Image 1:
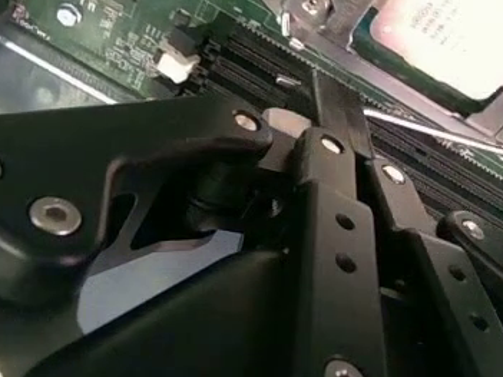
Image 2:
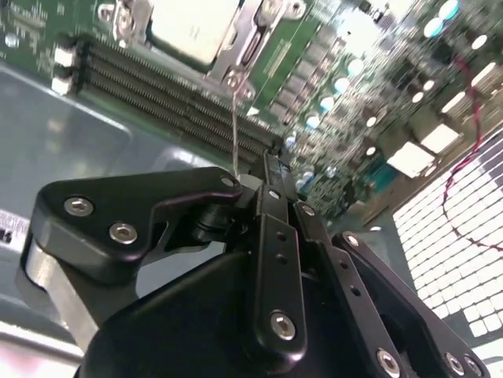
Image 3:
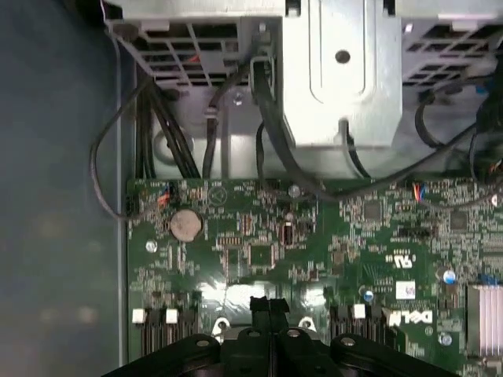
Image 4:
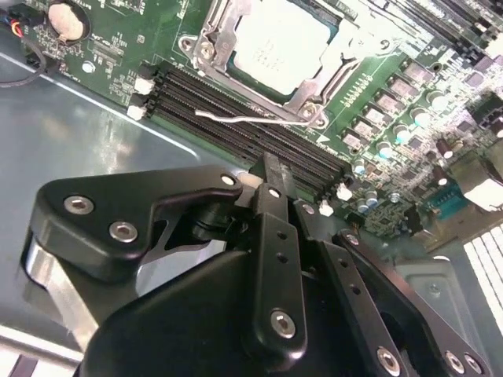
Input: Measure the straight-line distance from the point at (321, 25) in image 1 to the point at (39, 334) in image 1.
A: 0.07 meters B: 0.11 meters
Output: B
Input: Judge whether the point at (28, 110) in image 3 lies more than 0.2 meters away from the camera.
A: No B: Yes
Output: A
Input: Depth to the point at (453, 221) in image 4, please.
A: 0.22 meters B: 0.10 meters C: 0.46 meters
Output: A
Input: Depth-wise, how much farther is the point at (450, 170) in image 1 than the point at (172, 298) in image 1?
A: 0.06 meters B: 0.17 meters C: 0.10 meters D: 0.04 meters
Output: C
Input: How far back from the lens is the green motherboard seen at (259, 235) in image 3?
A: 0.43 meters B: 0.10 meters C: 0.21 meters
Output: C
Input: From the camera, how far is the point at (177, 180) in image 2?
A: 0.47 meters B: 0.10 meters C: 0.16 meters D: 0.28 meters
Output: B
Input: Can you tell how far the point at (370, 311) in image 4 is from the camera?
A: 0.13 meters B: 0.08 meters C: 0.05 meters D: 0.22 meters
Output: B
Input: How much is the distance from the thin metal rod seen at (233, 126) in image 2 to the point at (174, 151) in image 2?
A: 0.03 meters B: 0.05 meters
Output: B
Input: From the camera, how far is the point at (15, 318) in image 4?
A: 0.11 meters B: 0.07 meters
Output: A
